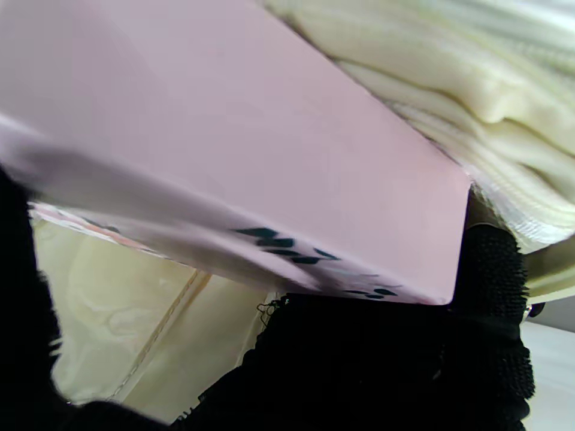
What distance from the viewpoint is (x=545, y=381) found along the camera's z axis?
34.7 centimetres

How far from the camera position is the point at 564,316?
1.085 feet

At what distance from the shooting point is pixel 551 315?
34.2 centimetres

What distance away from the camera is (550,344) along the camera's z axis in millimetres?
363

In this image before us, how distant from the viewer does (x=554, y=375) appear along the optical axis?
34.7 centimetres
